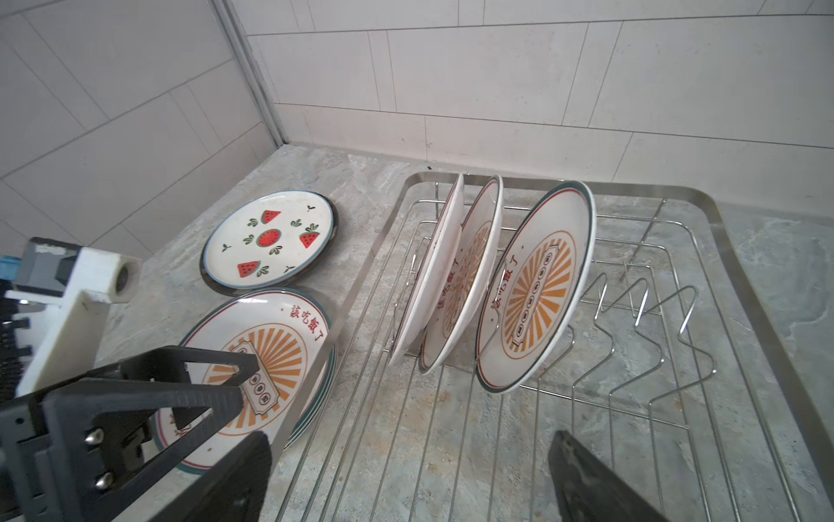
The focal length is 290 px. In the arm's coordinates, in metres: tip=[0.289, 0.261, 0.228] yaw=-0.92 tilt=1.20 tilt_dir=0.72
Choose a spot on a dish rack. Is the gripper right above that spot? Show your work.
Dish rack: pixel (415, 446)
Going straight down, the gripper lands at: (437, 518)
Offset right in the picture ≈ -0.017 m
Offset up in the picture ≈ 0.053 m
Picture right, in the arm's axes = (cos(yaw), sin(yaw)) = (cos(-0.92), sin(-0.92)) = (0.606, -0.796)
Picture up, in the arm's axes = (-sin(yaw), cos(yaw)) = (0.796, 0.606)
Move = offset right × picture right + offset up × picture up = -0.017 × (0.606, -0.796) + 0.053 × (0.796, 0.606) = (0.032, 0.046) m
Target = tip + move = (0.289, 0.261) + (0.032, 0.046) = (0.321, 0.307) m
Distance to move = √(0.032² + 0.046²) = 0.056 m
Lined up (within 0.02 m)? 0.056 ≥ 0.02, so no
